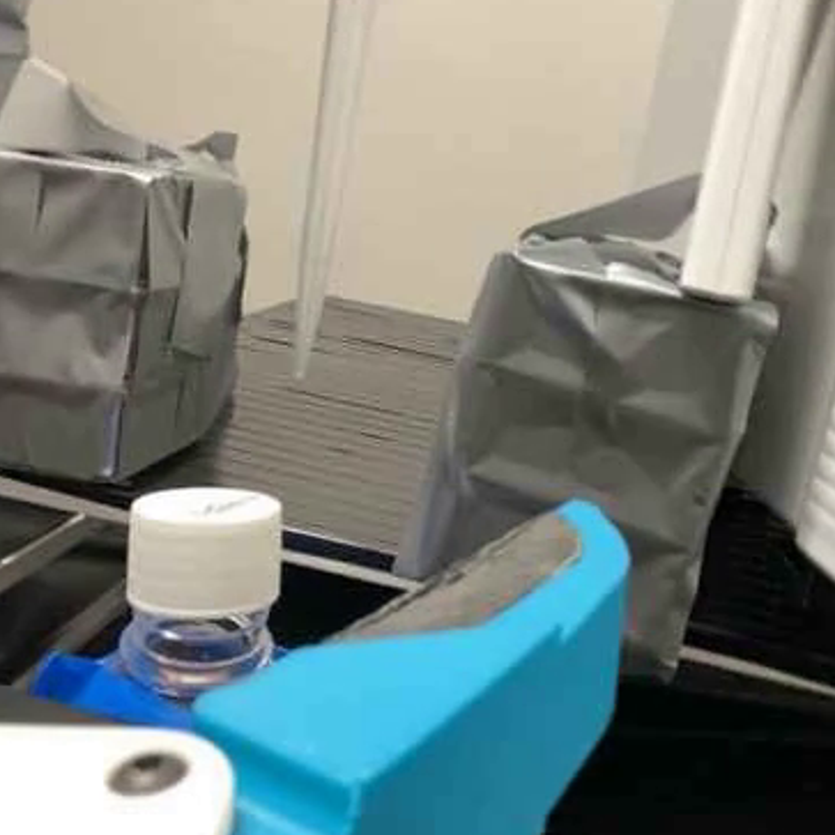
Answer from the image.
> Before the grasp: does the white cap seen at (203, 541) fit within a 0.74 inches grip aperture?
No
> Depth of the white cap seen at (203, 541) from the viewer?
Approx. 26.2 centimeters
